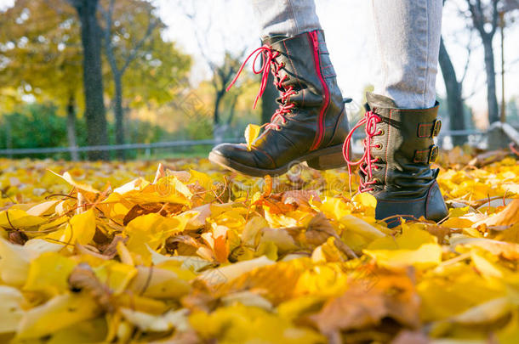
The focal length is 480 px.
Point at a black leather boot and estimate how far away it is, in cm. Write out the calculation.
Pixel: (296, 112)
Opposite edges: (272, 175), (320, 31)
Size in the image = √((320 − 272)² + (175 − 31)²) = 152 px
Real size ≈ 27.0 cm
Depth = focal length × real size ÷ size in the image = 480 × 27.0 ÷ 152 = 85.3 cm
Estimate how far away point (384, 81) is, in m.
0.682
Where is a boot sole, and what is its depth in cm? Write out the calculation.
Pixel: (311, 160)
Opposite edges: (211, 161), (344, 158)
Size in the image = √((344 − 211)² + (161 − 158)²) = 133 px
Real size ≈ 25.0 cm
Depth = focal length × real size ÷ size in the image = 480 × 25.0 ÷ 133 = 90.2 cm
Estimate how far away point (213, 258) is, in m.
0.521
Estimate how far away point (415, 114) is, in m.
0.666
